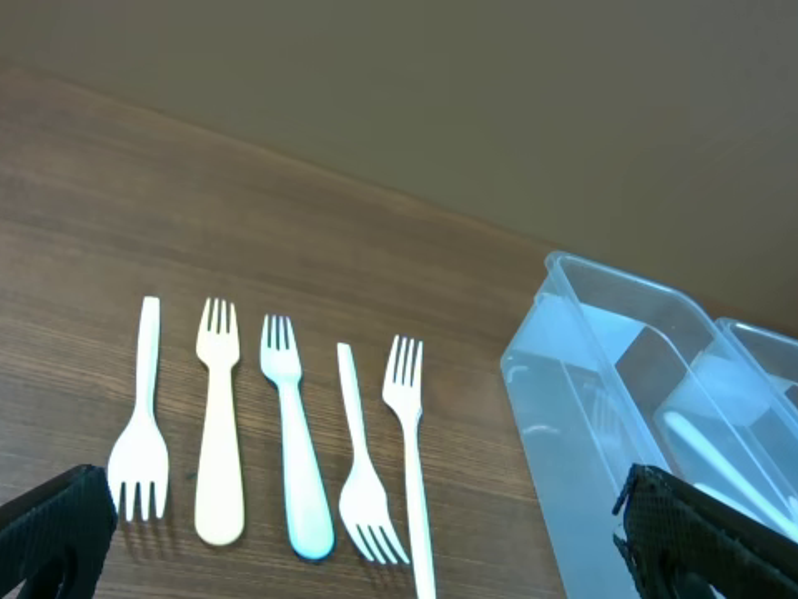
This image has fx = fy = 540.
| Own-frame vertical gripper shift toward the white utensil handle near (310, 524) | down |
| gripper lateral delta to the white plastic fork near (140, 450) | left by 11.1 cm |
| the white plastic fork near (140, 450) distance along gripper axis | 13.0 cm |
| the white utensil handle near (310, 524) offset left or right of the fingertips | left by 3.0 cm |
| the white utensil handle near (310, 524) depth from viewpoint | 25.9 cm |
